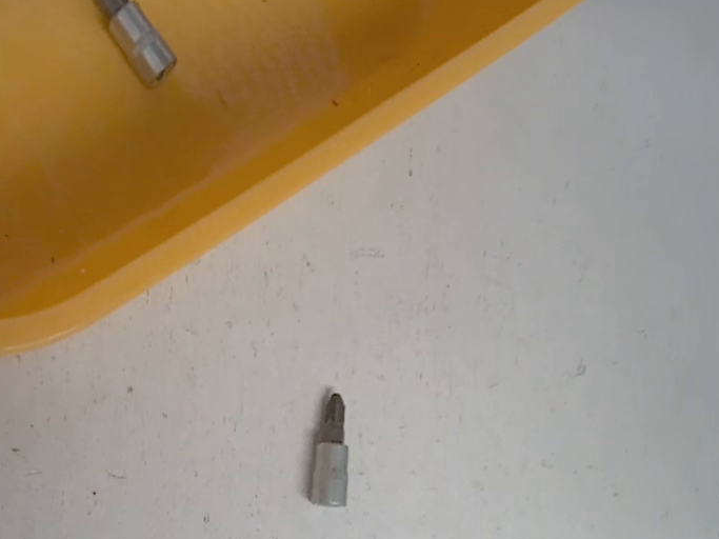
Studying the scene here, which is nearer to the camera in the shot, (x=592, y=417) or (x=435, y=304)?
(x=435, y=304)

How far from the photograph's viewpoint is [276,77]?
242 millimetres

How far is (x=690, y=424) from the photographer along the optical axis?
345 mm

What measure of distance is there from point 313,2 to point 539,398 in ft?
0.51

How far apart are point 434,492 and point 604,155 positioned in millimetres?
155

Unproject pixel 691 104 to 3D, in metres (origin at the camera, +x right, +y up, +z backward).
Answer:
(0.132, 0.060, -0.380)

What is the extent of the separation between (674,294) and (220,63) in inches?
8.66

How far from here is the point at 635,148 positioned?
0.35 metres

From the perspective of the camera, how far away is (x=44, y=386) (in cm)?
18.0

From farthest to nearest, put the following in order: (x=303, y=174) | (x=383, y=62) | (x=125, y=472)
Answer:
(x=383, y=62) > (x=125, y=472) > (x=303, y=174)

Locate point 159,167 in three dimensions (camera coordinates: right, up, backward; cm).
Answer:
(-5.8, 2.8, -20.9)

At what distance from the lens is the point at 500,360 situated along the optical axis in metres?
0.29

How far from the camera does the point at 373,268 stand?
0.26m

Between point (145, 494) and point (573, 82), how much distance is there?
0.23 metres

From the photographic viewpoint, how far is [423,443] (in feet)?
0.84

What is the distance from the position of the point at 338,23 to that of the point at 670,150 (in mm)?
172

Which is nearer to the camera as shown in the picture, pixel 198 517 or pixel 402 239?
pixel 198 517

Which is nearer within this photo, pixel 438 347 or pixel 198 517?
pixel 198 517

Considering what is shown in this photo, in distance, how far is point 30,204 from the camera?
0.603 ft

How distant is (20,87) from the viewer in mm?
190

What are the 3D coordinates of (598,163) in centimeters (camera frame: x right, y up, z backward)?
(8.8, 3.5, -33.8)

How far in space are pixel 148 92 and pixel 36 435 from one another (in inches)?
3.94

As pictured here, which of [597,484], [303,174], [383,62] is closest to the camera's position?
[303,174]
